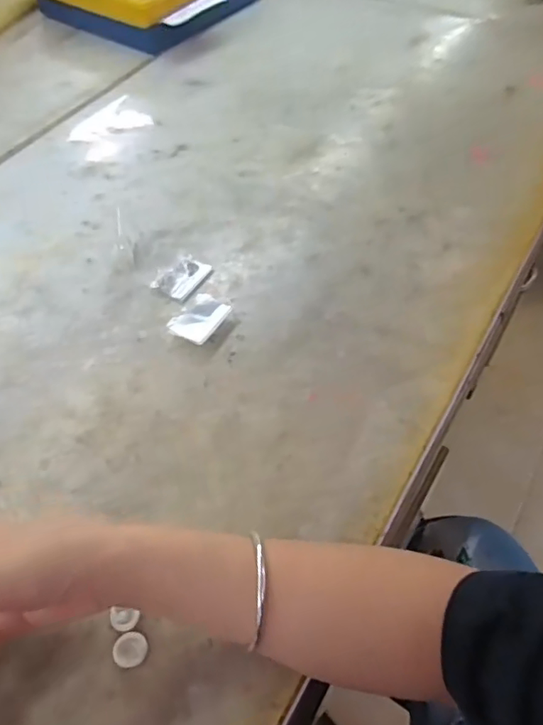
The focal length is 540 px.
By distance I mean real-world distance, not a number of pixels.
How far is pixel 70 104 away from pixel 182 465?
1.930 feet

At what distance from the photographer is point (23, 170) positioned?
64.7 cm

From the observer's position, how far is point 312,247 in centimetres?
55.1

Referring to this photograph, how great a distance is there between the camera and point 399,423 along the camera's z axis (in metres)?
0.416

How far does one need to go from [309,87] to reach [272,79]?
56 millimetres

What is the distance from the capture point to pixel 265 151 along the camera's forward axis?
0.660 meters

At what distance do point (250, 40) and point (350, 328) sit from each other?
59.2cm

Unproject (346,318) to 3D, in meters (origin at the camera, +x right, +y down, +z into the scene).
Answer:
(0.067, -0.039, 0.489)

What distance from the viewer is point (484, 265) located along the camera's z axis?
1.720 feet

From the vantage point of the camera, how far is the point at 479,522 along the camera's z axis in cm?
58.9

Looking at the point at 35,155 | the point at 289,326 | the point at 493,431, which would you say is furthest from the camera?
the point at 493,431

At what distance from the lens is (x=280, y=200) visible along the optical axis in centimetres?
60.1

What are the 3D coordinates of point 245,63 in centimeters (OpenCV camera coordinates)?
(-3.8, -42.5, 80.6)

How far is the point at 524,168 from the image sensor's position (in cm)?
60.5

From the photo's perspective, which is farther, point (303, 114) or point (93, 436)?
point (303, 114)

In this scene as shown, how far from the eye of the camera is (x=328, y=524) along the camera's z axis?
36.0 centimetres

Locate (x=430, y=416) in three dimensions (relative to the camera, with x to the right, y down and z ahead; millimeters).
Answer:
(122, 42, 419)

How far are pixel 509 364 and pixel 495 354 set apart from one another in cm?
4.0

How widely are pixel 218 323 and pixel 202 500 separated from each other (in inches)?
6.36

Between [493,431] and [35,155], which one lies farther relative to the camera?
[493,431]

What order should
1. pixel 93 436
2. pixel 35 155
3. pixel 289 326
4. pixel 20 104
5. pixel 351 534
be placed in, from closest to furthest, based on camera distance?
pixel 351 534
pixel 93 436
pixel 289 326
pixel 35 155
pixel 20 104

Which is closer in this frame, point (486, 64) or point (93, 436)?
point (93, 436)

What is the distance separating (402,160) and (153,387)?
1.309ft
